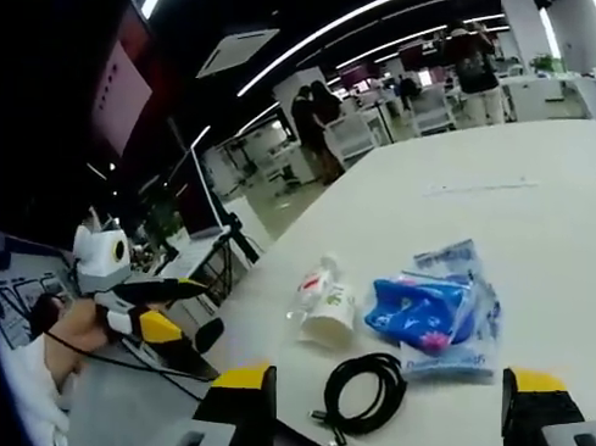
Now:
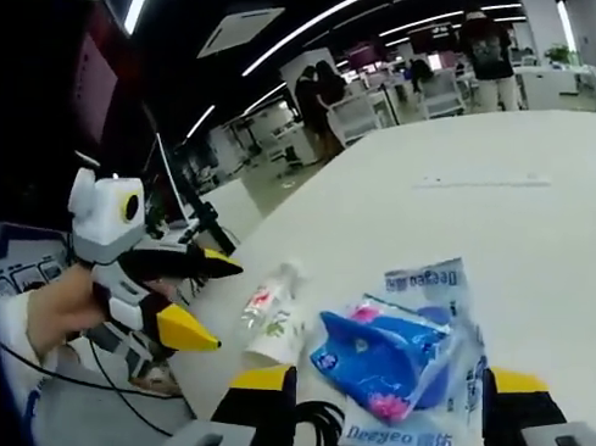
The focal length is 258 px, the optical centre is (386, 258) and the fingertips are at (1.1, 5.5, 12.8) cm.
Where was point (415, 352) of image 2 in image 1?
[450, 299]
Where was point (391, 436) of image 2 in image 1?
[440, 362]
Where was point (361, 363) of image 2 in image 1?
[408, 317]
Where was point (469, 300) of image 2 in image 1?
[481, 268]
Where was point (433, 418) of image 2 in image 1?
[468, 346]
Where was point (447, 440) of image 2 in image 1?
[481, 358]
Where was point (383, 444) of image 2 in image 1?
[435, 365]
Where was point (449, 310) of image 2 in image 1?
[467, 276]
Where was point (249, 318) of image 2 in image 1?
[303, 298]
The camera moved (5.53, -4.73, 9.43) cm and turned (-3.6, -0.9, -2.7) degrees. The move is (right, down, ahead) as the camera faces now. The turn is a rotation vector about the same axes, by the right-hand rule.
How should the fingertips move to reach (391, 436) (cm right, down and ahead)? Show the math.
Same point in image 1: (440, 362)
Lens distortion: too large to triangulate
Depth ~ 17.5 cm
Right of the camera ~ 0.5 cm
Down from the camera ~ 14.7 cm
Offset = (right, down, depth) - fingertips = (0.5, 14.7, 17.5) - (1.1, 5.5, 12.8) = (-0.6, 9.2, 4.7) cm
Is that point where the fingertips would close? no
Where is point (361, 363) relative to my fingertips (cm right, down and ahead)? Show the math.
Same point in image 1: (408, 317)
Lens distortion: too large to triangulate
Depth ~ 23.3 cm
Right of the camera ~ -2.4 cm
Down from the camera ~ 10.2 cm
Offset = (right, down, depth) - fingertips = (-2.4, 10.2, 23.3) - (1.1, 5.5, 12.8) = (-3.5, 4.7, 10.5) cm
Is that point where the fingertips would close? no
